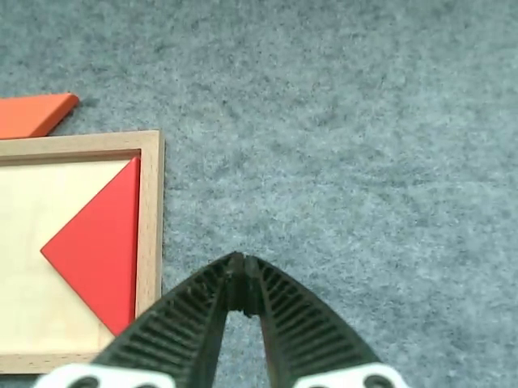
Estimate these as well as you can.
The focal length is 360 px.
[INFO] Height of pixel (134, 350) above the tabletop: 10.2 cm
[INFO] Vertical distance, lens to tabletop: 18.7 cm
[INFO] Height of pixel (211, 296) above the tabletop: 8.1 cm
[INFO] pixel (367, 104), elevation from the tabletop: 0.0 cm
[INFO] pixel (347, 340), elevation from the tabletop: 9.3 cm
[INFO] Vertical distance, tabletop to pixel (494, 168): 0.0 cm
